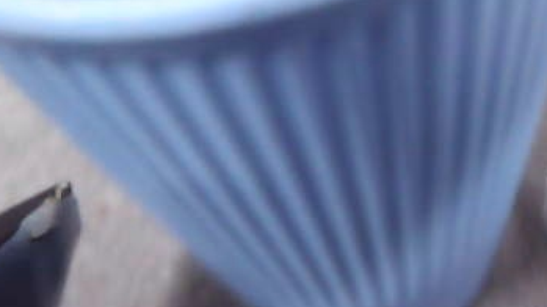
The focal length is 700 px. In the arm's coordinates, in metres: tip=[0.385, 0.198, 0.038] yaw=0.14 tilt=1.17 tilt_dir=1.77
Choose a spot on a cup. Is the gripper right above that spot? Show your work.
Cup: pixel (322, 116)
Spot straight below the gripper: (332, 272)
Offset right in the image: about 0.009 m
Offset up in the image: about -0.035 m (measured parallel to the ground, though from here the point appears above the landing spot)
Image right, in the arm's axes = (cos(yaw), sin(yaw)) = (cos(0.14), sin(0.14)) = (0.990, 0.140)
Image up, in the arm's axes = (-sin(yaw), cos(yaw)) = (-0.140, 0.990)
Move = offset right * image right + offset up * image up = 0.009 * (0.990, 0.140) + (-0.035) * (-0.140, 0.990) = (0.014, -0.033) m
Target = tip + move = (0.385, 0.198) + (0.014, -0.033) = (0.399, 0.165) m
Length of the move = sqrt(0.014^2 + (-0.033)^2) = 0.036 m
Lined up (within 0.02 m)? 0.036 >= 0.02, so no
